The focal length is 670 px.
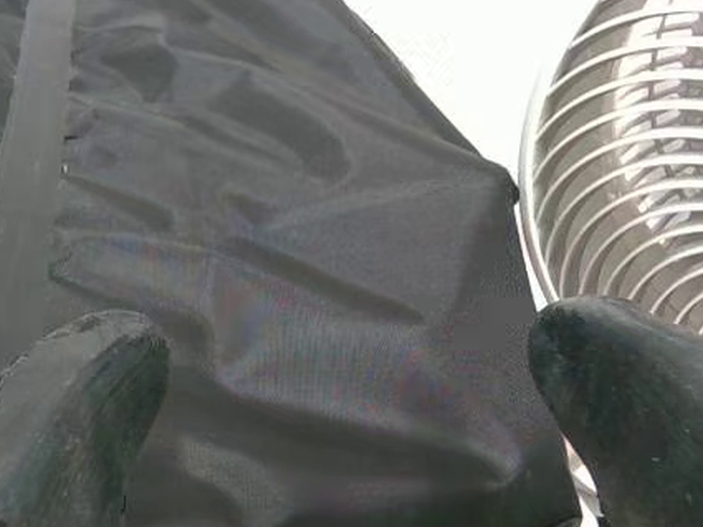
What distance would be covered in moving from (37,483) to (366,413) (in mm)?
97

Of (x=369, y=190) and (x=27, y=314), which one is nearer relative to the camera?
(x=27, y=314)

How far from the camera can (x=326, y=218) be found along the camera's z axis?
7.35 inches

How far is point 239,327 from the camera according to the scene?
0.153 m

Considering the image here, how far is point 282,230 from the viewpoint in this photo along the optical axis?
178 millimetres

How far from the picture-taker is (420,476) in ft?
0.484

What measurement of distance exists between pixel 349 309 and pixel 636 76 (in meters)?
0.145

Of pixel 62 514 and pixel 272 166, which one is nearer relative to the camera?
pixel 62 514

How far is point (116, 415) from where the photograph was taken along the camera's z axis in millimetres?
79

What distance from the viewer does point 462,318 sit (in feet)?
0.582

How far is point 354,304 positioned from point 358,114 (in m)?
0.087

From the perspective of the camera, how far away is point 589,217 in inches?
10.08

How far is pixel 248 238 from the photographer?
6.75 inches

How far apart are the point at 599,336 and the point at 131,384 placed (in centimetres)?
6.1

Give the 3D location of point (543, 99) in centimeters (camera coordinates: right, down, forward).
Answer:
(7.1, -6.2, 25.9)

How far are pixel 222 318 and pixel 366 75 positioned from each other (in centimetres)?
14.3

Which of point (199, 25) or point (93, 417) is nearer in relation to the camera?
point (93, 417)

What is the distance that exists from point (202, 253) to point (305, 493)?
2.46 inches

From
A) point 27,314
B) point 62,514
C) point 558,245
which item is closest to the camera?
point 62,514

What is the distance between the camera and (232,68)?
232 mm

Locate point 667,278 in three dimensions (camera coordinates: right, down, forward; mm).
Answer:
(112, 5, 249)

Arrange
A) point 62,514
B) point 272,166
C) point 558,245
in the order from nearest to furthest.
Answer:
1. point 62,514
2. point 272,166
3. point 558,245

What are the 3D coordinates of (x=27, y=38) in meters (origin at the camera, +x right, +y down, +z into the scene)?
(-0.103, -0.072, 0.205)
